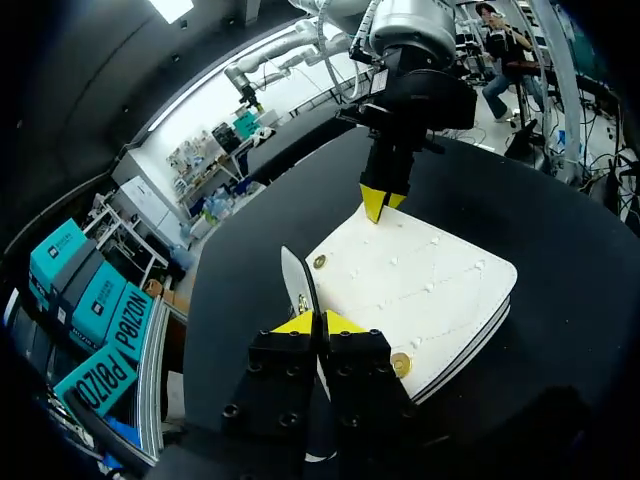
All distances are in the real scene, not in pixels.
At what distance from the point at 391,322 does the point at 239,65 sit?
4.475 ft

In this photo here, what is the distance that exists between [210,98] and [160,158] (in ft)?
6.158

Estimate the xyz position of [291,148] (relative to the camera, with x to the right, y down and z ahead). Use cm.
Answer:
(-14.3, -45.2, 99.8)

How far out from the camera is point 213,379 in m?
0.245

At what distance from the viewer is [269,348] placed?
0.245ft

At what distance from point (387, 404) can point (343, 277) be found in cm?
15.5

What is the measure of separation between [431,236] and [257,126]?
4695mm

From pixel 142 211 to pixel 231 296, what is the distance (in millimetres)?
4136

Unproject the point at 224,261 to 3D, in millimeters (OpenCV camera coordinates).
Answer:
(-236, 58, 487)

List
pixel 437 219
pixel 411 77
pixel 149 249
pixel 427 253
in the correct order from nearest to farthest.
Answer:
1. pixel 411 77
2. pixel 427 253
3. pixel 437 219
4. pixel 149 249

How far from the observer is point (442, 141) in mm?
341

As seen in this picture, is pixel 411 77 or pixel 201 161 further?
pixel 201 161

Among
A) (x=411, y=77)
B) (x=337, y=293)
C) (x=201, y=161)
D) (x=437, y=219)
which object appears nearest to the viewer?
(x=411, y=77)

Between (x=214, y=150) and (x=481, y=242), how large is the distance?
5212mm

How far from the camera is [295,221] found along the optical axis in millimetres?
422

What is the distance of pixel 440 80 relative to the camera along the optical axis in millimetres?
101

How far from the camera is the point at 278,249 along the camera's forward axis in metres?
0.388

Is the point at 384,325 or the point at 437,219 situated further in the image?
the point at 437,219

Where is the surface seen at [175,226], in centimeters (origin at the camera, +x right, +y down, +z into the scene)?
(-303.6, -24.1, 371.1)

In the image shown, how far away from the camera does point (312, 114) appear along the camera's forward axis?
143.6 centimetres

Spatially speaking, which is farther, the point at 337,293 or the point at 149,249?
the point at 149,249

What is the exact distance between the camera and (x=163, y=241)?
312.9cm

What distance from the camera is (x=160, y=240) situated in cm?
309.5
